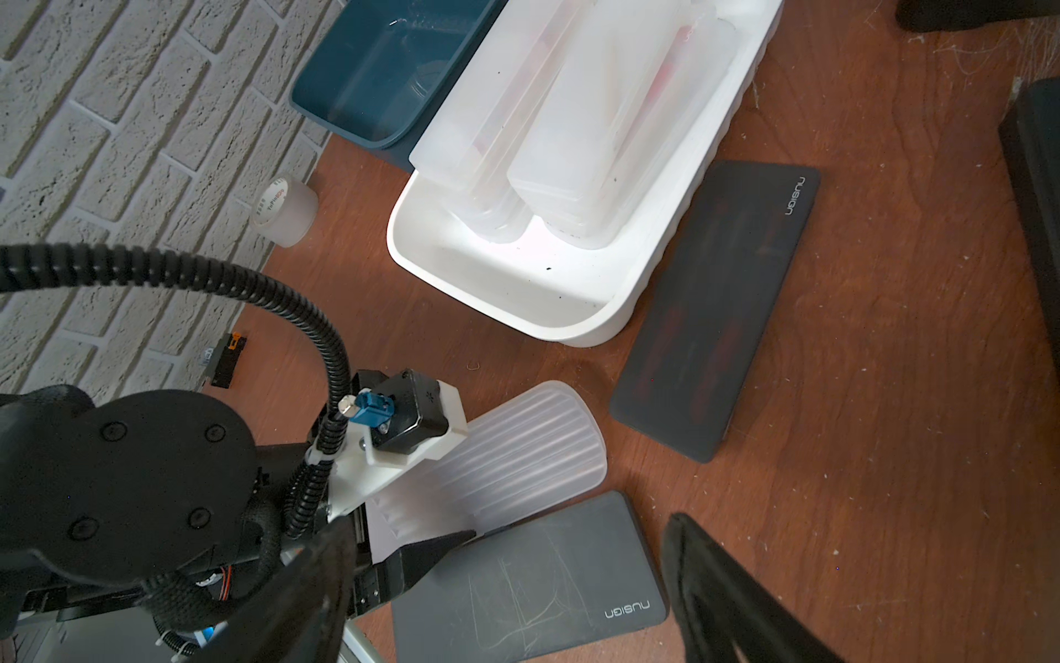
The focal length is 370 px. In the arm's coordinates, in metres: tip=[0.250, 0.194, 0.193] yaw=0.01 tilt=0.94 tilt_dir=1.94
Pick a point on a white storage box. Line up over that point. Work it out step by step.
White storage box: pixel (472, 136)
Spot straight below the gripper: (625, 513)
Error right in the picture: about -0.080 m
Error up in the picture: about 0.256 m
Picture right, in the arm's axes = (cos(yaw), sin(yaw)) = (cos(0.01), sin(0.01)) = (1.000, 0.010)
Picture up, in the arm's axes = (-sin(yaw), cos(yaw)) = (-0.010, 1.000)
Move = error right * picture right + error up * picture up = -0.080 * (1.000, 0.010) + 0.256 * (-0.010, 1.000) = (-0.083, 0.255) m
Target = tip + move = (0.250, 0.194) + (-0.083, 0.255) = (0.167, 0.449) m
Length of the move = sqrt((-0.083)^2 + 0.255^2) = 0.268 m
Lined up already (within 0.02 m)? 0.268 >= 0.02, so no
